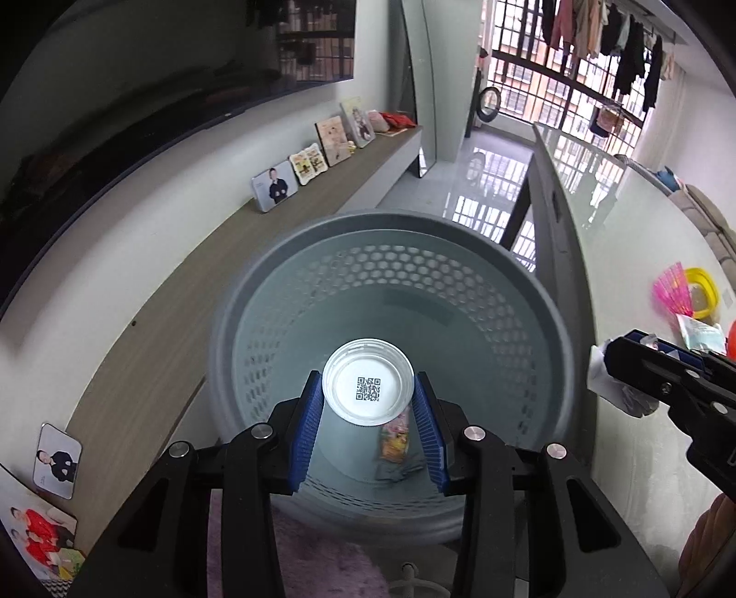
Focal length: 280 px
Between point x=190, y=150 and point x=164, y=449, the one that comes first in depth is point x=164, y=449.
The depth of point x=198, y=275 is 63.3cm.
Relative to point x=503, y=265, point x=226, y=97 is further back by 25.5cm.
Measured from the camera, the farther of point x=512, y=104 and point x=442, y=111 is point x=512, y=104.
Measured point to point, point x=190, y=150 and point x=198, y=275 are 33.6cm apart.
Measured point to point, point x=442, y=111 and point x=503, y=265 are 208.2cm apart.
